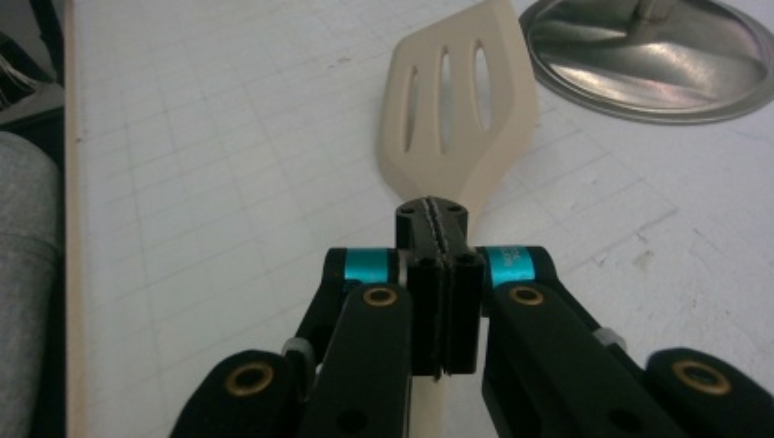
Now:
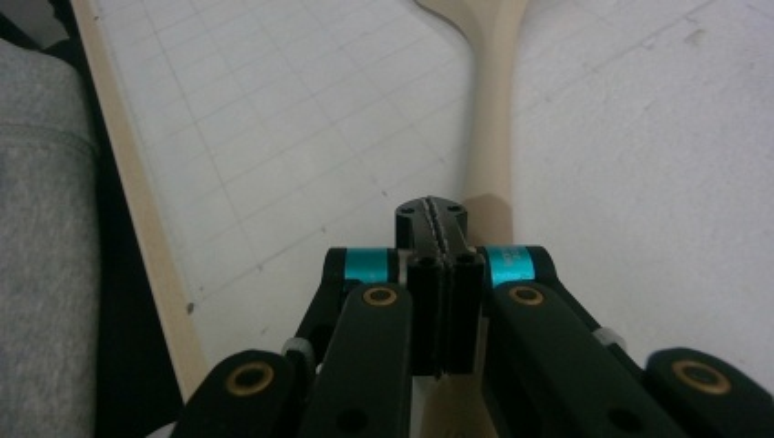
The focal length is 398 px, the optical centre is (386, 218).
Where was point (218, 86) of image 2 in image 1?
[175, 242]
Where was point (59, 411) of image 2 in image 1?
out of view
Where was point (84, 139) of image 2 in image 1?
[49, 242]
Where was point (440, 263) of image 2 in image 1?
on the gripper
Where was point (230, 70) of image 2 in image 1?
[191, 223]
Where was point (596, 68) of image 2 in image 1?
hidden
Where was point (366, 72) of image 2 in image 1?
[319, 247]
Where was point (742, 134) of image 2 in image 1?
hidden
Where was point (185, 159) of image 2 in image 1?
[127, 327]
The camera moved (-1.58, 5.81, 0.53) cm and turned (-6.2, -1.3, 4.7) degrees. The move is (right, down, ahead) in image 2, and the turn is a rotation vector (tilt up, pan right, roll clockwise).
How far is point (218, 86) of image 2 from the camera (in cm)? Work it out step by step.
Match in image 1: (175, 242)
Lens distortion: small
With the camera's turn undone = (175, 242) rotated by (6.2, 1.3, -4.7) degrees = (188, 216)
Disparity in y = 216 - 86 = 130 px
Pixels from centre = 216 - 218 = -2 px
Depth = (focal length * move down - pixels from centre * move ahead) / disparity = (398 * 5.81 - (-2) * 0.53) / 130 = (2312.38 - (-1.06)) / 130 = 2313.44 / 130 = 17.8 cm
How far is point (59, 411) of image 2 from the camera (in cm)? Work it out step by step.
Match in image 1: out of view, so can't triangulate
Depth ≈ 15.8 cm
